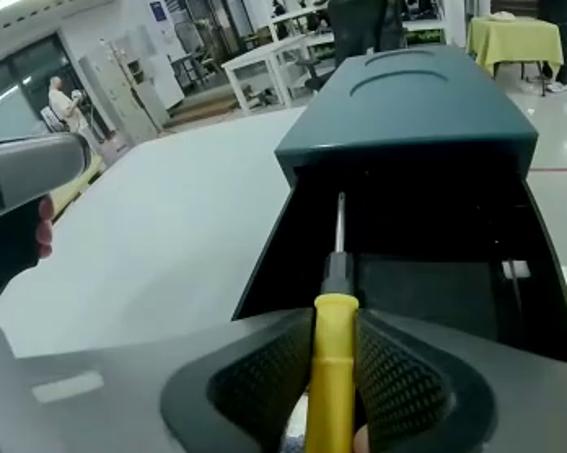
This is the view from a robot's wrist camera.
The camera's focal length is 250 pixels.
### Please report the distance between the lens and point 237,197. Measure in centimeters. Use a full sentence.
The distance between the lens and point 237,197 is 27.1 centimeters.

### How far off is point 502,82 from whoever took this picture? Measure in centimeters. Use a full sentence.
Relative to the camera, point 502,82 sits at a depth of 154.7 centimeters.

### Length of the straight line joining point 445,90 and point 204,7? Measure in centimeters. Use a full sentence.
A straight line from point 445,90 to point 204,7 would be 688.5 centimeters long.

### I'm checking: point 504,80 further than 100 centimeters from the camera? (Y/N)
Y

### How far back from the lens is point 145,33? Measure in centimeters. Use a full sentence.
The camera sees point 145,33 at a depth of 376.0 centimeters.

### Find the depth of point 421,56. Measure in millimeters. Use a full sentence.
The camera sees point 421,56 at a depth of 201 millimeters.

